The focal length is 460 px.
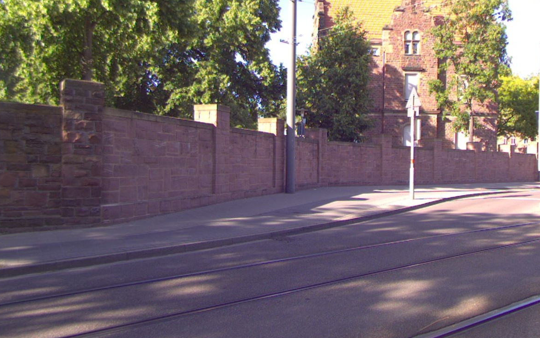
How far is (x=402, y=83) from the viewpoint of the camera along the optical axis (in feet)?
140

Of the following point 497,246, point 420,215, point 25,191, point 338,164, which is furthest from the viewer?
point 338,164

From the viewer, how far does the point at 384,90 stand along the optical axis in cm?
4267

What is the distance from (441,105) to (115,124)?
35.5m

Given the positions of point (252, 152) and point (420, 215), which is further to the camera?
point (252, 152)

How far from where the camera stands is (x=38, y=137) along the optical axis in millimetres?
8814

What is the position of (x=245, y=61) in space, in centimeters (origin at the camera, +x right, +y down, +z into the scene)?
(-192, -830, 3649)

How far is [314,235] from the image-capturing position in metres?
8.95

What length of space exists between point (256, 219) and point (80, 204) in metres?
3.57

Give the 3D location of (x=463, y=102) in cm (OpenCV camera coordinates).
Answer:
(1631, -539, 3741)

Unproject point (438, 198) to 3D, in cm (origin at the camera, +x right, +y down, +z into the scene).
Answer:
(656, 109, 1742)

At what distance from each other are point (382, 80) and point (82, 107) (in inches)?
1465

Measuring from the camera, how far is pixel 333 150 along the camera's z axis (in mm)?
21944

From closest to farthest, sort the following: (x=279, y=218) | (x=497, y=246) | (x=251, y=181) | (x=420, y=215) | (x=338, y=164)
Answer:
(x=497, y=246)
(x=279, y=218)
(x=420, y=215)
(x=251, y=181)
(x=338, y=164)

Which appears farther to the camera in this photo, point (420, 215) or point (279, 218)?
point (420, 215)

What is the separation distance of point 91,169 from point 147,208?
1.73 metres

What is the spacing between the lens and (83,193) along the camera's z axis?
30.0 feet

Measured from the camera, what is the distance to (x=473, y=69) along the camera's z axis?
35.8 meters

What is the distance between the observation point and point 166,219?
32.1 ft

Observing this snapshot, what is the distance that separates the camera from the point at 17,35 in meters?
15.3

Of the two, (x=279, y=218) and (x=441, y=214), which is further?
(x=441, y=214)

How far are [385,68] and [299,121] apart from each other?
2139 cm

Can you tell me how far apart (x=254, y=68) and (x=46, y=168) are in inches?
1147
